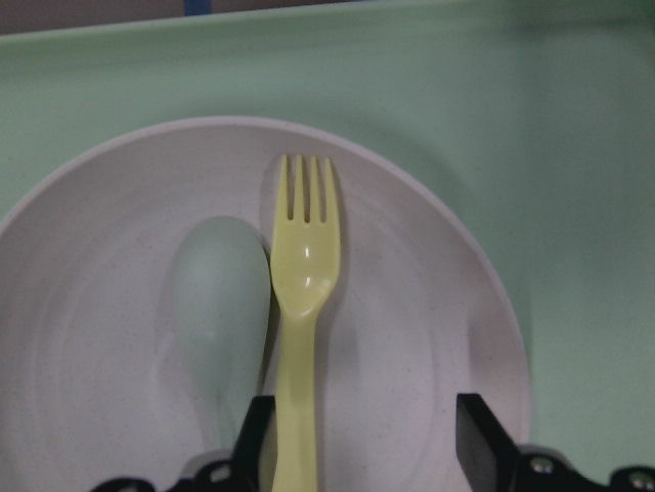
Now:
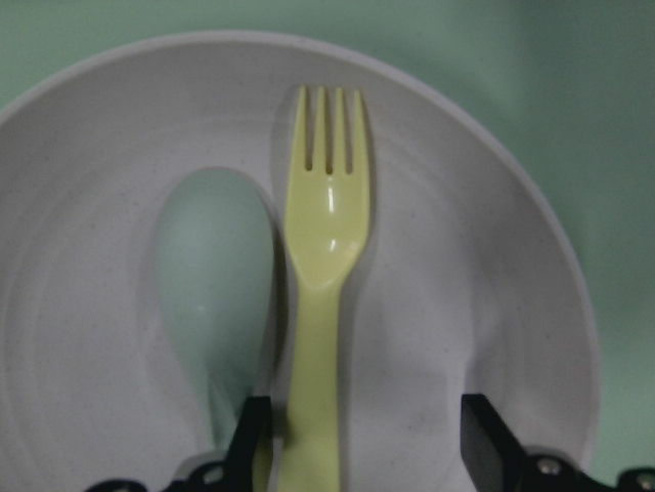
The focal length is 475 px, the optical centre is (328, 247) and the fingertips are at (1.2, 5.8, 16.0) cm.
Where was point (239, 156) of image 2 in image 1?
[236, 208]
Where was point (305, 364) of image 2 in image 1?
[287, 381]
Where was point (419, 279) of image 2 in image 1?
[383, 308]
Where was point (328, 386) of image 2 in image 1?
[306, 400]
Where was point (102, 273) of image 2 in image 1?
[122, 304]
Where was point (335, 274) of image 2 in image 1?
[311, 305]
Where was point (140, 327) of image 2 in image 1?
[153, 350]
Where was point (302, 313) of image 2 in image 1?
[285, 337]
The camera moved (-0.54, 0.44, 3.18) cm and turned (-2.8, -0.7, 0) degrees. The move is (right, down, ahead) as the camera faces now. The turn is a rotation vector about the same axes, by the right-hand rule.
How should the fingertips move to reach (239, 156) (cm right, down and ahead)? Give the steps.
In image 1: (236, 208)
Lens distortion: small
Without the rotation = (236, 208) rotated by (2.8, 0.7, 0) degrees = (242, 185)
Disparity in y = 185 − 156 = 29 px
Pixels from centre = 185 − 247 = -62 px
Depth = (focal length × move down − pixels from centre × move ahead) ÷ disparity = (475 × 0.44 − (-62) × 3.18) ÷ 29 = (209 − (-197.16)) ÷ 29 = 406.16 ÷ 29 = 14.0 cm
Right of the camera = (x − centre x) × depth ÷ focal length = (239 − 328) × 14.0 ÷ 475 = -2.6 cm
Down from the camera = (y − centre y) × depth ÷ focal length = (156 − 247) × 14.0 ÷ 475 = -2.7 cm
Offset = (right, down, depth) − fingertips = (-2.6, -2.7, 14.0) − (1.2, 5.8, 16.0) = (-3.8, -8.5, -2.0) cm
Between the fingers? no
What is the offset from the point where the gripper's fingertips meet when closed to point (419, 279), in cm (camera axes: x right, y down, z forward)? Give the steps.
In image 1: (383, 308)
Lens distortion: small
Without the rotation = (383, 308) rotated by (2.8, 0.7, 0) degrees = (389, 285)
Disparity in x = 389 − 419 = -30 px
Pixels from centre = 389 − 328 = 61 px
Depth = (focal length × move right − pixels from centre × move ahead) ÷ disparity = (475 × (-0.54) − 61 × 3.18) ÷ (-30) = (-256.5 − 193.98) ÷ (-30) = -450.48 ÷ (-30) = 15.0 cm
Right of the camera = (x − centre x) × depth ÷ focal length = (419 − 328) × 15.0 ÷ 475 = 2.9 cm
Down from the camera = (y − centre y) × depth ÷ focal length = (279 − 247) × 15.0 ÷ 475 = 1.0 cm
Offset = (right, down, depth) − fingertips = (2.9, 1.0, 15.0) − (1.2, 5.8, 16.0) = (1.7, -4.8, -1.0) cm
Between the fingers? no
